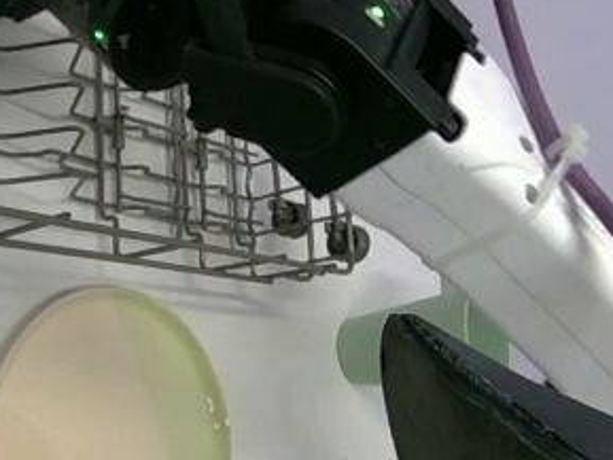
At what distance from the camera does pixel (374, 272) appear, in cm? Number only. 83.5
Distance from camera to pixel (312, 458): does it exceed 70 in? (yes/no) No.
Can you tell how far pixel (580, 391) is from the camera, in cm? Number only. 34.6
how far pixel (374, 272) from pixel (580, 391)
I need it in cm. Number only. 49.1
